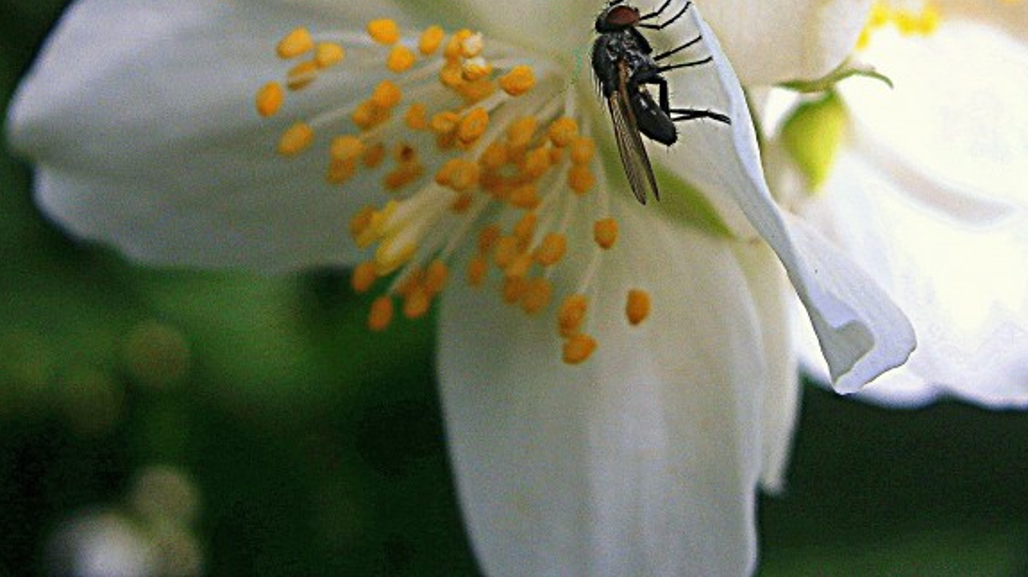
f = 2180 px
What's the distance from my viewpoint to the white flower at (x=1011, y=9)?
7.8 cm.
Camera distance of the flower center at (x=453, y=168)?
7.0 cm.
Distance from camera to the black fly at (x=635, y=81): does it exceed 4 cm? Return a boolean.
True
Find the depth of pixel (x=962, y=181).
7.4 cm.
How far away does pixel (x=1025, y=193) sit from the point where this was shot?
7.3 cm.
